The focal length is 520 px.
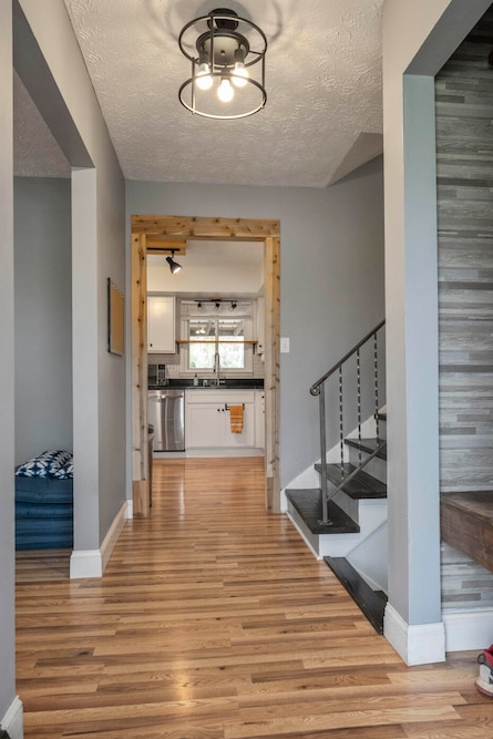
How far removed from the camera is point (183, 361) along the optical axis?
8.05 metres

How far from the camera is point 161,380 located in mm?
7712

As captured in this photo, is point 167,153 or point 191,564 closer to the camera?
point 191,564

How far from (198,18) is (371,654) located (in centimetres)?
250

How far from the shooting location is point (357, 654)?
186 centimetres

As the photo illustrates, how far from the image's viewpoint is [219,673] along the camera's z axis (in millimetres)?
1748

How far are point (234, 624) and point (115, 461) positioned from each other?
1.55 metres

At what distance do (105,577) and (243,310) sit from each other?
584 cm

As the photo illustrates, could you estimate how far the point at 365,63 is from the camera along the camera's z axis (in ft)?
8.04

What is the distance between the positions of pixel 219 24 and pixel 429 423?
180cm

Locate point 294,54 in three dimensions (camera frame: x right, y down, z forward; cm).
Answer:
(22, -142, 239)

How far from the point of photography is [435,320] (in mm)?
1852

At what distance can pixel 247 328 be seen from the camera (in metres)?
8.18

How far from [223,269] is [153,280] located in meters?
1.07

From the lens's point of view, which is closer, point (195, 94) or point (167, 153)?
point (195, 94)

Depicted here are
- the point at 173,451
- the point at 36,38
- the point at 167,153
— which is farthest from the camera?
the point at 173,451

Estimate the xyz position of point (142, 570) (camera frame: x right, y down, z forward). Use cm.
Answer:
(-56, 109, 280)

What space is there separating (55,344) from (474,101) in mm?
2971

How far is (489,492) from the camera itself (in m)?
1.88

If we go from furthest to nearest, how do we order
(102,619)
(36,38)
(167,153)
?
(167,153) > (102,619) > (36,38)

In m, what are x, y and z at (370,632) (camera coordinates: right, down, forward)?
(0.50, 1.05, 2.03)

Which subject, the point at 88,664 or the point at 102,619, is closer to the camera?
the point at 88,664

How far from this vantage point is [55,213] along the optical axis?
380cm
